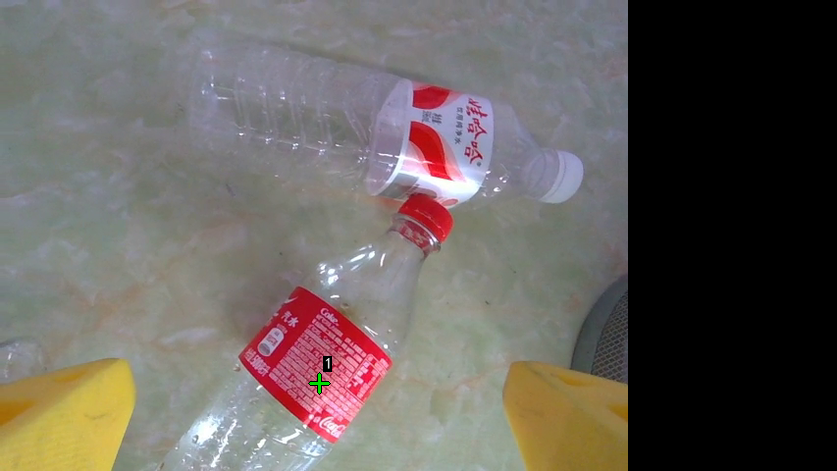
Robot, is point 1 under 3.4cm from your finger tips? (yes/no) no
